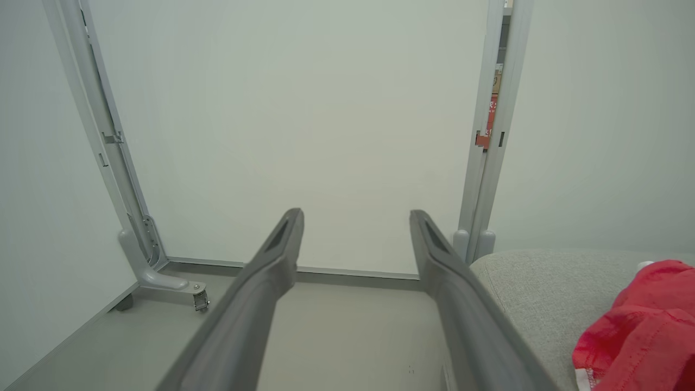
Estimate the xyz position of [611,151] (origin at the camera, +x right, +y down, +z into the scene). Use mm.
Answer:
(607, -102, 588)

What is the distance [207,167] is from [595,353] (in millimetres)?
843

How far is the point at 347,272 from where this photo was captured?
818 millimetres

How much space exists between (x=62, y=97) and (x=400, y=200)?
0.825 metres

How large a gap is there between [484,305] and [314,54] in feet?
2.137

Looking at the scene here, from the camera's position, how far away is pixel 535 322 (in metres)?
0.311

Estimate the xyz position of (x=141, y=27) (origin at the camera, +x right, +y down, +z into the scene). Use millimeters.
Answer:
(-507, -415, 630)

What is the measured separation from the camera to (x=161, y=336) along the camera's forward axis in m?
0.698

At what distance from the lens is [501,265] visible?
0.420 meters

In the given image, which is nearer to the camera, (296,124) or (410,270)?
(296,124)

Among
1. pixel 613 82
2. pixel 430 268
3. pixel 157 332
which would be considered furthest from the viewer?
pixel 157 332

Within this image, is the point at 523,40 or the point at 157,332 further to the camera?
the point at 157,332

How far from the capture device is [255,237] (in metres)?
0.817

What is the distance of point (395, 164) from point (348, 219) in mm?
201

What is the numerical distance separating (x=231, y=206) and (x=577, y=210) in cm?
92.7

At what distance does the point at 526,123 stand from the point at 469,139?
0.128 meters

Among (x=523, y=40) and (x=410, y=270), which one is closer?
(x=523, y=40)

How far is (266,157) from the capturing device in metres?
0.714

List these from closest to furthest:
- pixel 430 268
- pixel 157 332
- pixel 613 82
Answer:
pixel 430 268
pixel 613 82
pixel 157 332

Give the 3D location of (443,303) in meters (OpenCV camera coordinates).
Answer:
(0.027, 0.031, 0.075)

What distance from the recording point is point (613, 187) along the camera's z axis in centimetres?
61.5

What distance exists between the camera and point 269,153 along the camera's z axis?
0.709 m

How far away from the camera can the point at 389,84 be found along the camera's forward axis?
60.7 cm
